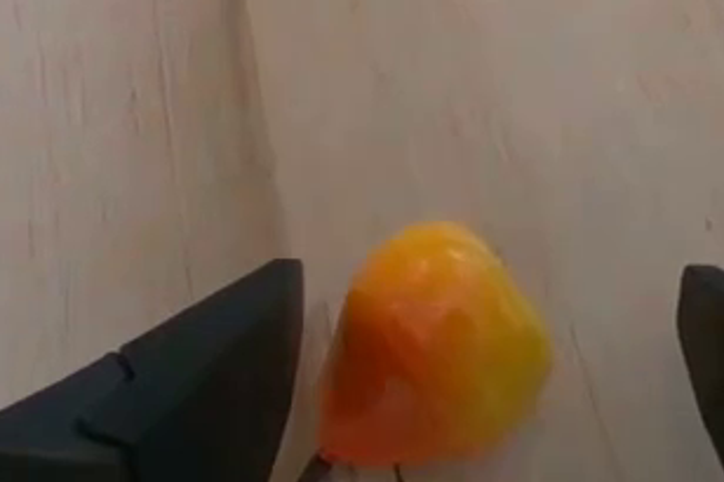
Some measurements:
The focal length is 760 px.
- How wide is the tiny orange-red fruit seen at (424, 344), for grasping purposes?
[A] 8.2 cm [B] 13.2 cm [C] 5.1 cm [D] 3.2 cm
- D
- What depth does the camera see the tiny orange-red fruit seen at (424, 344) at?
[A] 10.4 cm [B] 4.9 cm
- A
